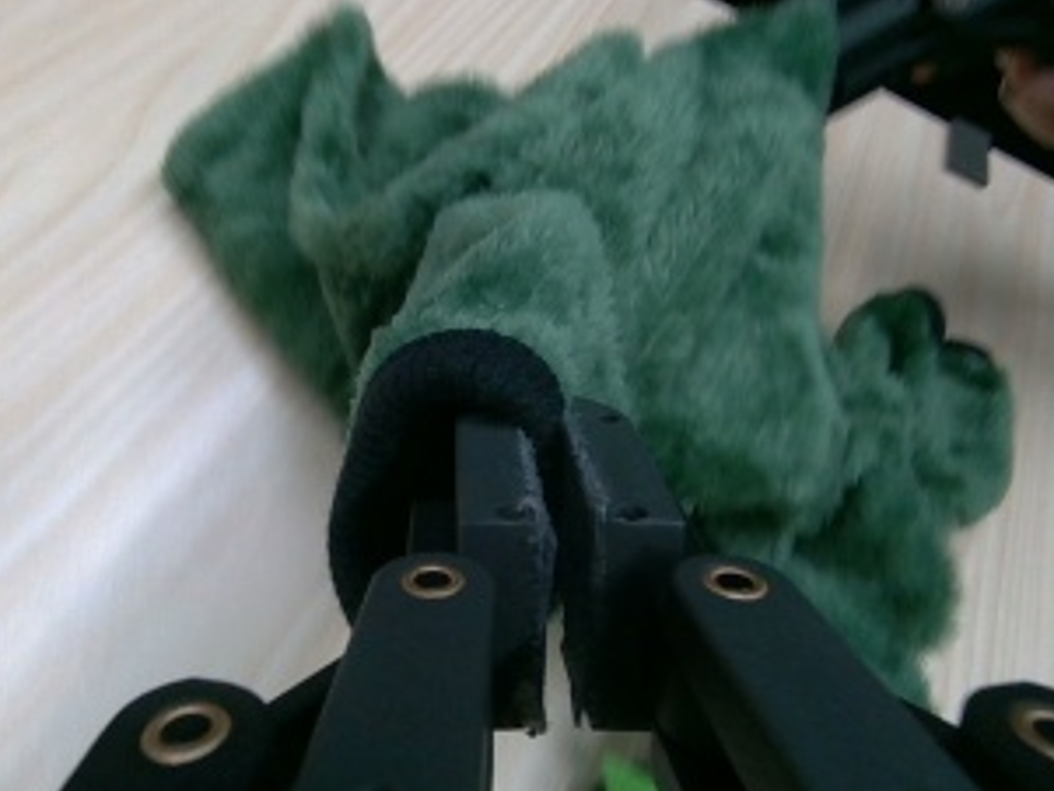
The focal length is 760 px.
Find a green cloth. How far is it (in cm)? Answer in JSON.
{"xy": [821, 439], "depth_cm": 13.9}
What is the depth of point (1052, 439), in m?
0.28
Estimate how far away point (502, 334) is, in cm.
9.7
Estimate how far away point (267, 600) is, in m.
0.18
